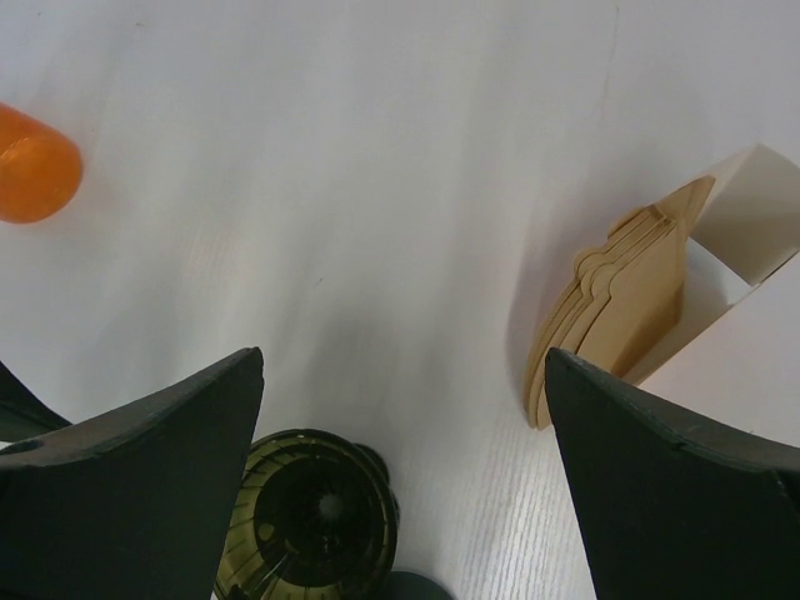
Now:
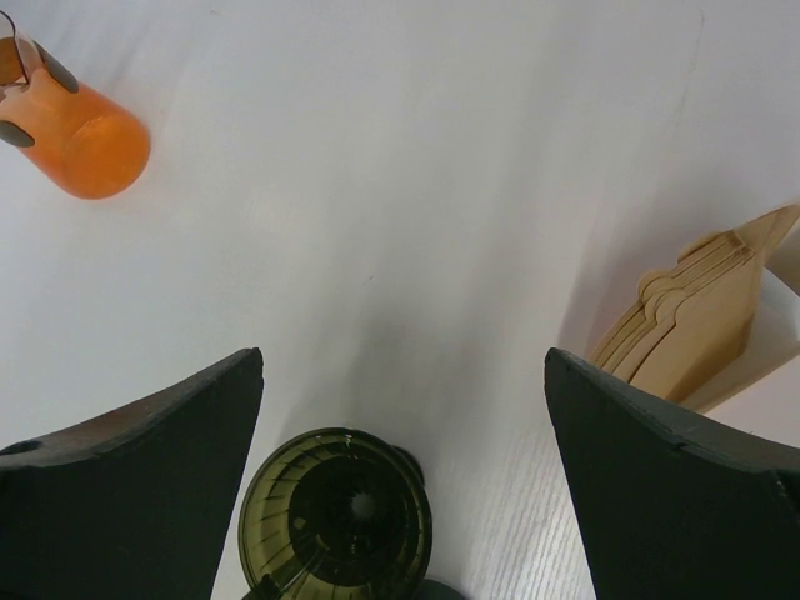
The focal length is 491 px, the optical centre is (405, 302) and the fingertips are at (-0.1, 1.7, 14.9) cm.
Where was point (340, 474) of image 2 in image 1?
[303, 476]
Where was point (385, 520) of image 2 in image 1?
[353, 518]
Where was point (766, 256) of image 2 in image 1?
[688, 227]
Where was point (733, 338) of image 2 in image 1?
[667, 307]
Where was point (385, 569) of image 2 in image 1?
[355, 565]
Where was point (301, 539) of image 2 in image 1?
[269, 545]
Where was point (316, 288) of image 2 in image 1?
[268, 293]
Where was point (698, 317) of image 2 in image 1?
[630, 289]
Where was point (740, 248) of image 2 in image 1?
[662, 220]
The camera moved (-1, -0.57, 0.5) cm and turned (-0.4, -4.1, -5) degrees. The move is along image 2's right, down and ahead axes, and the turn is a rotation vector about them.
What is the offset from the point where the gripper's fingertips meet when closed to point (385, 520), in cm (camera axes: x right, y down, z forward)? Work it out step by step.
In image 1: (353, 518)
Lens distortion: small
Corrected for the turn = (353, 518) rotated by (0.4, 4.1, 5) degrees = (370, 509)
Disparity in x = 370 - 385 = -15 px
Pixels from centre = 370 - 405 = -35 px
Depth = (focal length × move right - pixels from centre × move ahead) / disparity = (491 × (-1) - (-35) × 0.5) / (-15) = (-491 - (-17.5)) / (-15) = -473.5 / (-15) = 31.6 cm
Right of the camera = (x - centre x) × depth / focal length = (385 - 405) × 31.6 / 491 = -1.3 cm
Down from the camera = (y - centre y) × depth / focal length = (520 - 302) × 31.6 / 491 = 14.0 cm
From the fingertips = (right, down, depth) - fingertips = (-1.3, 14.0, 31.6) - (-0.1, 1.7, 14.9) = (-1.2, 12.3, 16.7) cm
Would closing now pinch that exact spot? no
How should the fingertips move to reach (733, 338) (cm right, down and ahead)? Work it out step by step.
In image 1: (667, 307)
Lens distortion: small, but the point shifts too little to triangulate reliably
Depth by eye ≈ 29.6 cm
Right of the camera ≈ 20.0 cm
Down from the camera ≈ 2.2 cm
From the fingertips = (right, down, depth) - fingertips = (20.0, 2.2, 29.6) - (-0.1, 1.7, 14.9) = (20.1, 0.5, 14.7) cm
Would closing now pinch that exact spot? no
